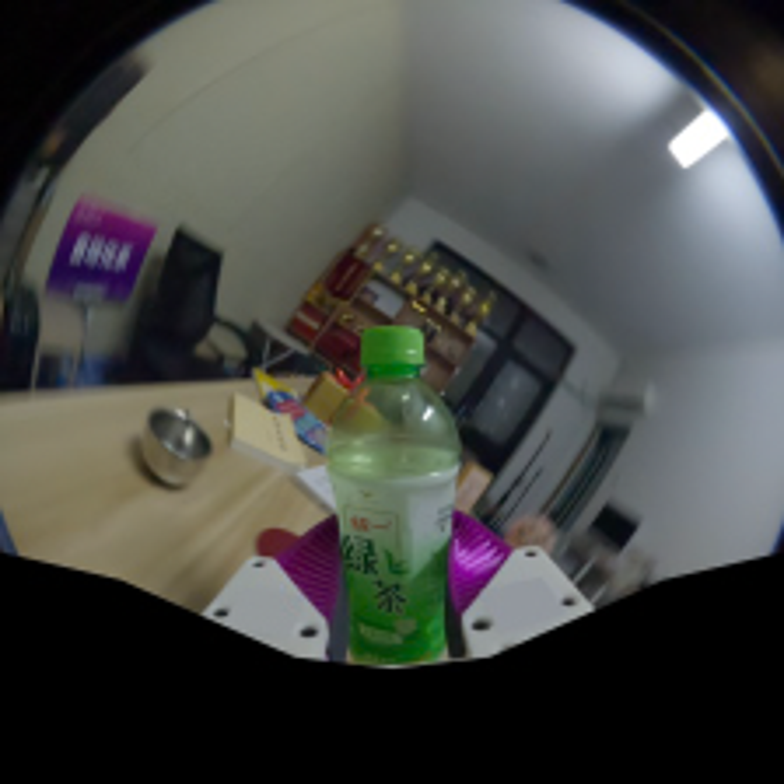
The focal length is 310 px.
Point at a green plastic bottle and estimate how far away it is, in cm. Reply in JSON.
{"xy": [390, 491], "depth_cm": 9.2}
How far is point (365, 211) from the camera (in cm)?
291.8
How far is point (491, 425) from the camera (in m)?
3.557
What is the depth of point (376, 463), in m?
0.093
